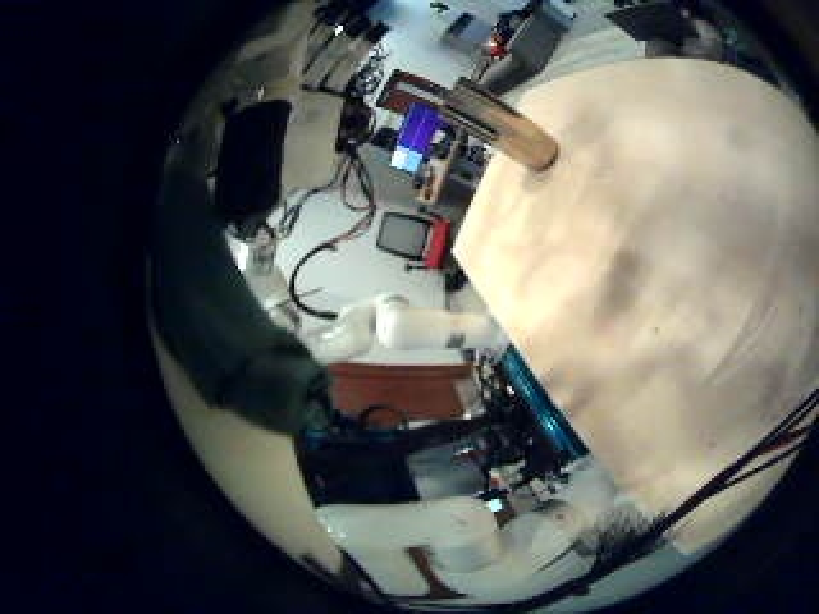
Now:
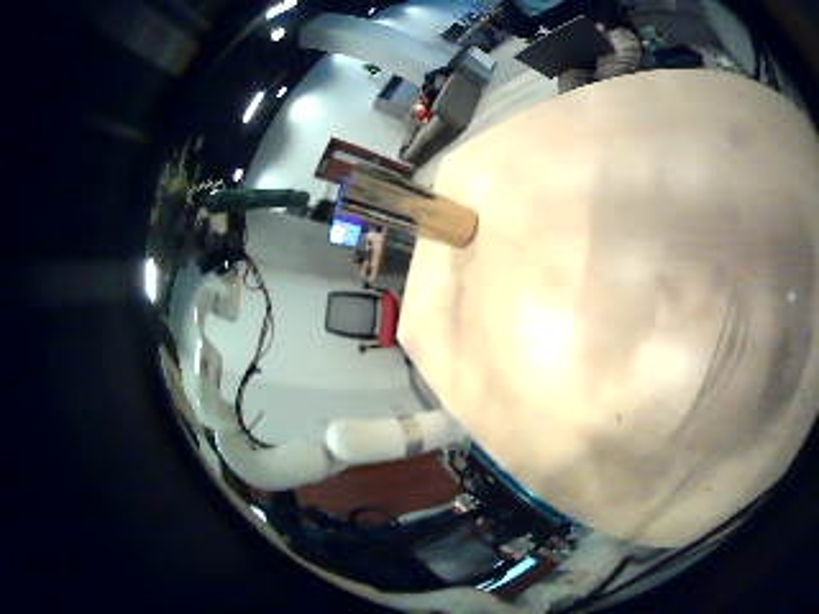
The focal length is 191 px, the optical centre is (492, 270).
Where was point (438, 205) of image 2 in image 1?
[523, 125]
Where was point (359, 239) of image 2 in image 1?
[419, 166]
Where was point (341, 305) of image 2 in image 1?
[394, 225]
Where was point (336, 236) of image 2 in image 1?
[397, 160]
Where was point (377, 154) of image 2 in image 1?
[443, 87]
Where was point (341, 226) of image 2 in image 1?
[403, 152]
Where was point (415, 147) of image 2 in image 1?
[486, 82]
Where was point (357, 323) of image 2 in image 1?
[407, 244]
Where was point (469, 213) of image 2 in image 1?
[550, 140]
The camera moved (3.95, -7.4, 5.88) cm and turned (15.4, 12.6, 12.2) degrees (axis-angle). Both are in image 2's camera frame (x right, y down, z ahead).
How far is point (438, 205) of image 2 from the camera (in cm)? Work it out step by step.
Match in image 1: (523, 125)
Lens distortion: too large to triangulate
Depth ~ 36.7 cm
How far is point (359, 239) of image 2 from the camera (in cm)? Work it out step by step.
Match in image 1: (419, 166)
Lens distortion: too large to triangulate
Depth ~ 178.7 cm
